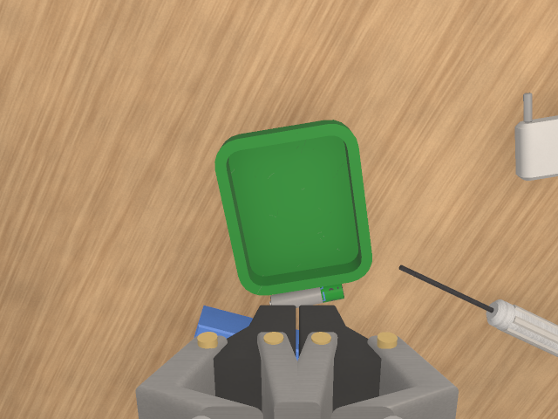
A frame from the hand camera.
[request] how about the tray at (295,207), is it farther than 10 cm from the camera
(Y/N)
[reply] Y
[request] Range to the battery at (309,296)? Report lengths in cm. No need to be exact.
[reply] That's 30 cm.
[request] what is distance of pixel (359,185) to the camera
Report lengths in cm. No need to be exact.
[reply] Looks like 27 cm.
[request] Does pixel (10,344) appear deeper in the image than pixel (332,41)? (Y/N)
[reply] Y
